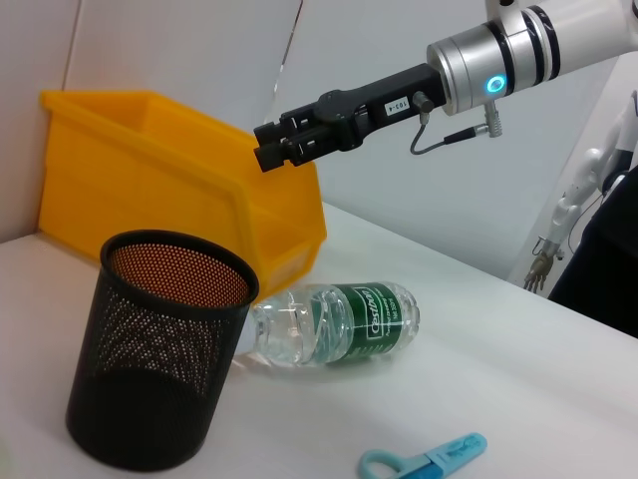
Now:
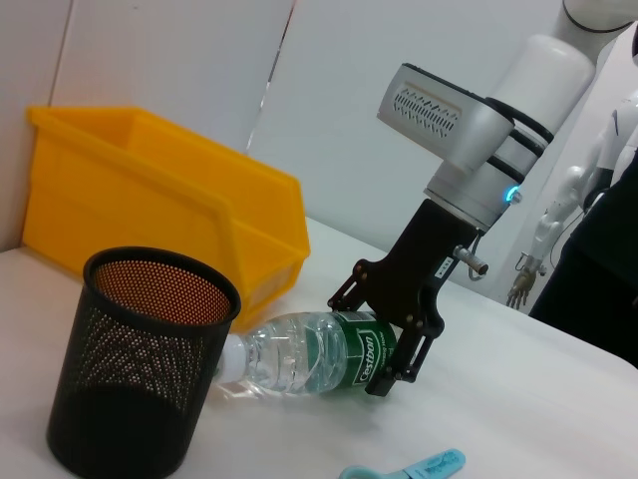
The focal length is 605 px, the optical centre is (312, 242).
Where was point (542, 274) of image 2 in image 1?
[560, 259]
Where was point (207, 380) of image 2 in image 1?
[227, 364]
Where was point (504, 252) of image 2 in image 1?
[524, 235]
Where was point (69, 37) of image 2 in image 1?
[81, 19]
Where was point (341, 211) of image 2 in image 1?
[357, 195]
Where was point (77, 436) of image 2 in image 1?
[96, 420]
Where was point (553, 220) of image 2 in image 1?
[571, 203]
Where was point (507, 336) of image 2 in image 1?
[527, 320]
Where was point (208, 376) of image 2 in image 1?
[228, 360]
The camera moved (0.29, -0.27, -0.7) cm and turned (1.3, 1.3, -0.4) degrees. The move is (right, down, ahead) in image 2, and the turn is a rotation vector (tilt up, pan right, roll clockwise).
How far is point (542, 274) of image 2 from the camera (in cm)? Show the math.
Match in image 1: (560, 259)
Lens distortion: small
Corrected for the turn = (560, 259) rotated by (-1.3, -1.3, 0.4) degrees = (544, 274)
Parallax in x = 544 - 542 = 2 px, too small to triangulate
Depth by eye: about 246.4 cm
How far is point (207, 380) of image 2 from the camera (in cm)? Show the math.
Match in image 1: (227, 364)
Lens distortion: small
Corrected for the turn = (227, 364) rotated by (-1.3, -1.3, 0.4) degrees = (212, 378)
Parallax in x = 212 - 207 = 5 px, too small to triangulate
Depth by eye: about 32.7 cm
